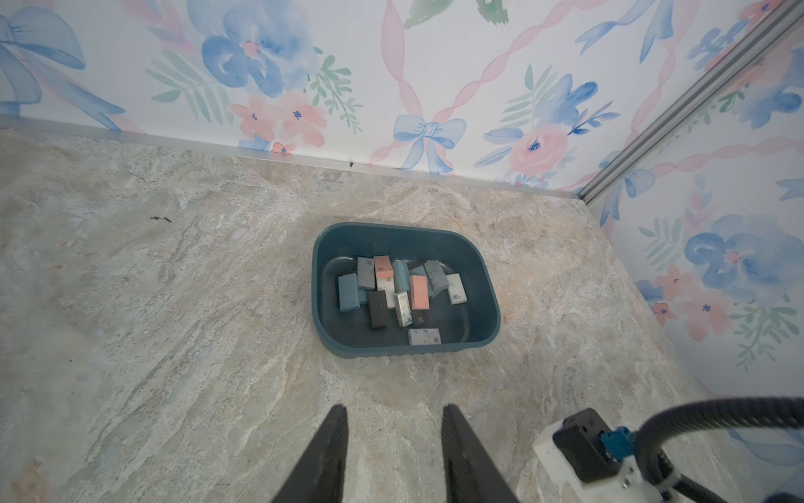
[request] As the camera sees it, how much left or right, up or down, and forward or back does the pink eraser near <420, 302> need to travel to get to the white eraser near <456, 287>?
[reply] right: 6 centimetres / up: 1 centimetre / forward: 5 centimetres
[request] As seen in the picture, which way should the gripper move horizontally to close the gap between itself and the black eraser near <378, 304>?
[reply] left
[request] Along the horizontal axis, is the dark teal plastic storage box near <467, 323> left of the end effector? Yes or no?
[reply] no
